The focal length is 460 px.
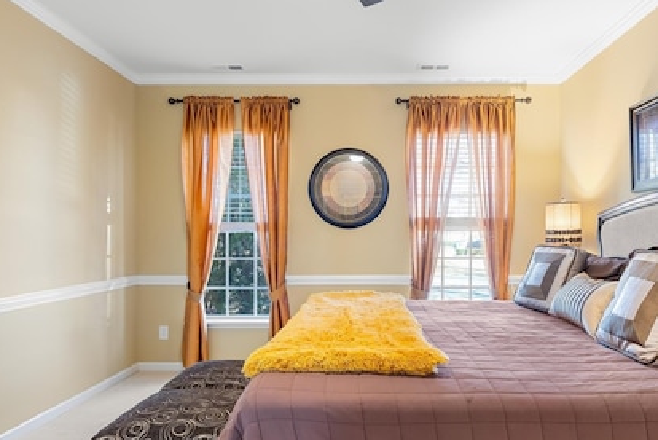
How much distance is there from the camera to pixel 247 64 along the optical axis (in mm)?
4144

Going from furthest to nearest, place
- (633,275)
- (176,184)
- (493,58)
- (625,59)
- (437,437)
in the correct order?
1. (176,184)
2. (493,58)
3. (625,59)
4. (633,275)
5. (437,437)

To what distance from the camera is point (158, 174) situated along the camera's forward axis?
455 cm

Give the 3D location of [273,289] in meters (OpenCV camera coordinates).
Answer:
(-0.47, 0.63, 4.23)

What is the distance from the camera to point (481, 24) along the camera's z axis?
3.16 m

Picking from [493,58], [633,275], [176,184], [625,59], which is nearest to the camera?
[633,275]

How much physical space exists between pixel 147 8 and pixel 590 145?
332cm

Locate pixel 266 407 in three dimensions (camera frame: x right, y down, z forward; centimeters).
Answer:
(-15, 49, 121)

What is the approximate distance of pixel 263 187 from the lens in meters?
4.31

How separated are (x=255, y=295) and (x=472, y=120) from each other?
2.55 metres

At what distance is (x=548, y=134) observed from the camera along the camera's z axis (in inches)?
160

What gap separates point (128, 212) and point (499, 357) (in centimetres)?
373

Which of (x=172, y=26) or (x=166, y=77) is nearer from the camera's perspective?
(x=172, y=26)

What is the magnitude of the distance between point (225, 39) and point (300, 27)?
62cm

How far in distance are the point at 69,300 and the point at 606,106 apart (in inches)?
164

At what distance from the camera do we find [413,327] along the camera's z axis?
1.81 metres

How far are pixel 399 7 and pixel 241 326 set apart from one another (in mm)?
2959

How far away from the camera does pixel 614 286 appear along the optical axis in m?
1.93

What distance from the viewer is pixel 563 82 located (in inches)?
158

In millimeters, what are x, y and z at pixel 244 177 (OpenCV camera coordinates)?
(-741, -376, 4468)

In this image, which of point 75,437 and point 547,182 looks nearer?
point 75,437

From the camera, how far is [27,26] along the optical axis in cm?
332
